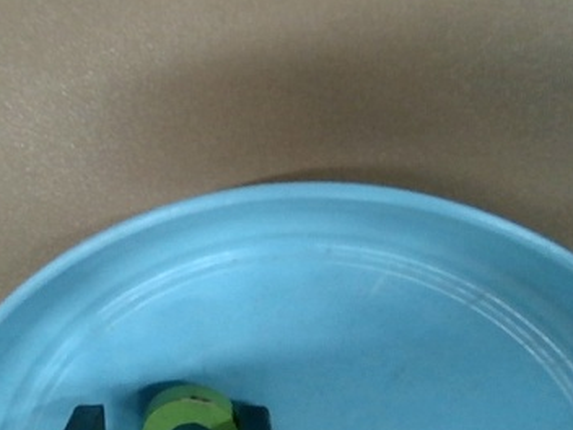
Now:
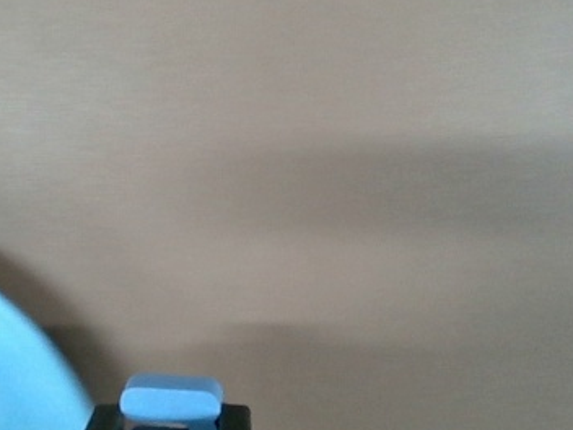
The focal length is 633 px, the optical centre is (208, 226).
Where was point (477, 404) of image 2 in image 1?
out of view
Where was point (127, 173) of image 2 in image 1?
out of view
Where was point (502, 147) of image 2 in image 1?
out of view
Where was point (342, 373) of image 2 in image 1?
out of view
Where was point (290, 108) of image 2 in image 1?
out of view
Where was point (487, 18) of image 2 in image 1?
out of view
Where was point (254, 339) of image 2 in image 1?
out of view
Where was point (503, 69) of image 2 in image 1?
out of view
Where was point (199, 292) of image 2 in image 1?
out of view
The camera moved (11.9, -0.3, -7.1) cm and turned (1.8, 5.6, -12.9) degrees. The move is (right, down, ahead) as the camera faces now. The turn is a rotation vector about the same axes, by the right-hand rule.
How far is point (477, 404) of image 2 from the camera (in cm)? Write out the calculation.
Match in image 1: out of view, so can't triangulate
Estimated depth ≈ 23.0 cm
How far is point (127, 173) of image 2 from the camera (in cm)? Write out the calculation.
Match in image 1: out of view, so can't triangulate
Estimated depth ≈ 22.4 cm
